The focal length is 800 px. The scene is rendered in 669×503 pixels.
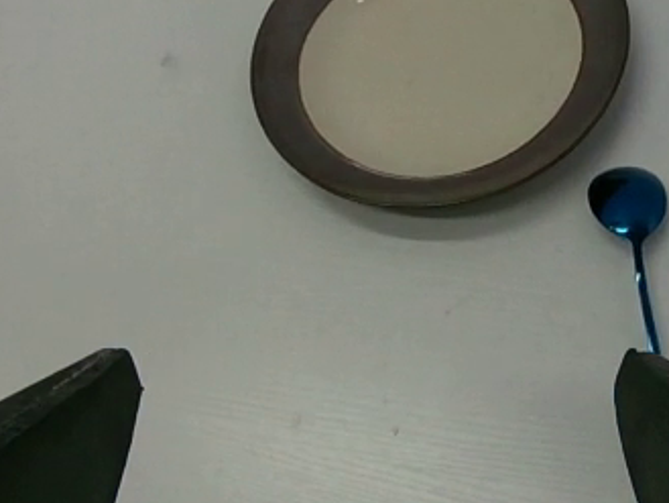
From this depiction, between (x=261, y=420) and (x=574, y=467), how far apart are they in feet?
0.53

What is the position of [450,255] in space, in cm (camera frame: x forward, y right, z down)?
(43.5, 6.4, 0.2)

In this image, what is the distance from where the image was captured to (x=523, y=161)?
421 millimetres

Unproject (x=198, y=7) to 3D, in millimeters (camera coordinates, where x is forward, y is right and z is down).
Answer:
(568, -95, -172)

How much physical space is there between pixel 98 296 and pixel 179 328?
60 mm

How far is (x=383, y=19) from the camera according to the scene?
0.52 m

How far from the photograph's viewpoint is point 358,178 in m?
0.45

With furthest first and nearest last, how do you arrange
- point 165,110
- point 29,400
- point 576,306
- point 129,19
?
point 129,19 > point 165,110 > point 576,306 > point 29,400

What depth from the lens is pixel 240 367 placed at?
439 millimetres

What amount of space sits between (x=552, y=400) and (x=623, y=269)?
78 mm

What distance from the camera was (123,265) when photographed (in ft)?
1.60

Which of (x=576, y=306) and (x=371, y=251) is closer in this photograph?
(x=576, y=306)

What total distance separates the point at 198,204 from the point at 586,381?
9.83 inches

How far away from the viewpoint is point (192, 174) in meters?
0.51

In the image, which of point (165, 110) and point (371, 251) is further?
point (165, 110)

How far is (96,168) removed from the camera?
52.7 centimetres

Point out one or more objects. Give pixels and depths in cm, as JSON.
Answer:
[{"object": "plate", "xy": [440, 53], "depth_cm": 49.5}]

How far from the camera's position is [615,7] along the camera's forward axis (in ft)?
1.47
